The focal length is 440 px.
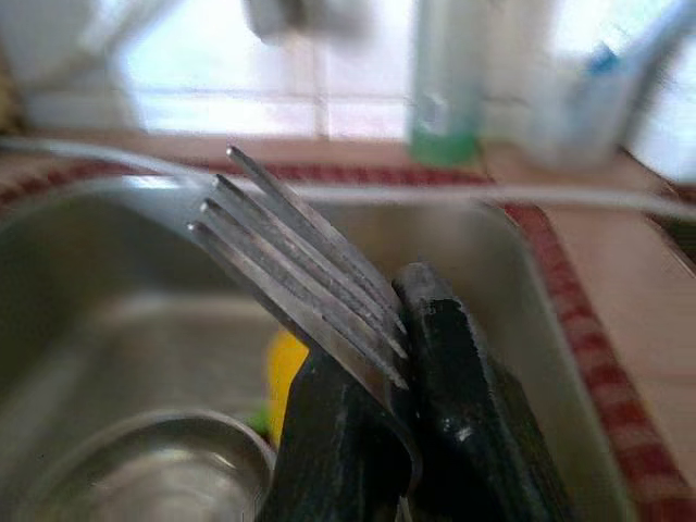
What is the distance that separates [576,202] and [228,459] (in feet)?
1.03

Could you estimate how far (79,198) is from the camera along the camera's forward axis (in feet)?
1.23

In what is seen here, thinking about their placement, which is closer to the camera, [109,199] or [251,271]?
[251,271]

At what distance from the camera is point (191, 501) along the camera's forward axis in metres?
0.30

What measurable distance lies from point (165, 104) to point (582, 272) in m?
0.39

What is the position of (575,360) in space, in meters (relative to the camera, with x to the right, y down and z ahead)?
(0.117, 0.054, 0.220)

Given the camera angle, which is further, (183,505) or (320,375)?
(183,505)

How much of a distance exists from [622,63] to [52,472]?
0.48 meters

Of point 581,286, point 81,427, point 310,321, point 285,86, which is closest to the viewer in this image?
point 310,321

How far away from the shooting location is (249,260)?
61 mm

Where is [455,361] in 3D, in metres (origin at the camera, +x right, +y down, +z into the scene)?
(0.016, 0.016, 0.064)

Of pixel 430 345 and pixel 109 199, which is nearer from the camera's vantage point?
pixel 430 345

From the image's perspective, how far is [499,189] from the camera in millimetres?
337

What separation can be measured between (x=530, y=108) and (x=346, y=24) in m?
0.17

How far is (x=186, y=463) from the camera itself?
1.042 feet

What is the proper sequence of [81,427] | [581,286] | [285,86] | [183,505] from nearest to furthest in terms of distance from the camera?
[581,286] → [183,505] → [81,427] → [285,86]

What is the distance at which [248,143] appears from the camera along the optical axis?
41.8 cm

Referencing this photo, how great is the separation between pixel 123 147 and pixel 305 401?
0.42 metres

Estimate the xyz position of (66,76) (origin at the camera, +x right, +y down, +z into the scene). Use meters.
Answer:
(-0.266, -0.170, 0.419)

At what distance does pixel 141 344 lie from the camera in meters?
0.41

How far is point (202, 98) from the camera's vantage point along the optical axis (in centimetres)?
42.1

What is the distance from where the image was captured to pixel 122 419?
356 mm

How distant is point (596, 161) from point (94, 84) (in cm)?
46.0
